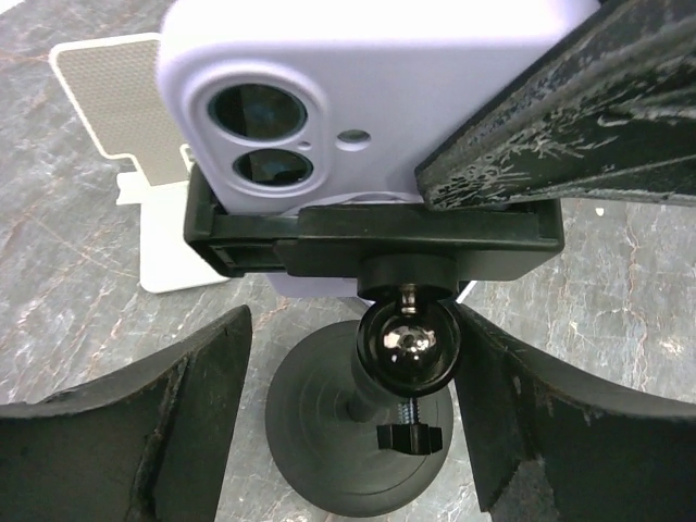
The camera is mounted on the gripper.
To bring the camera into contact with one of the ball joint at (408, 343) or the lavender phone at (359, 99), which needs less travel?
The lavender phone.
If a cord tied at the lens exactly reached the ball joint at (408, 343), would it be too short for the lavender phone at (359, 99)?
No.
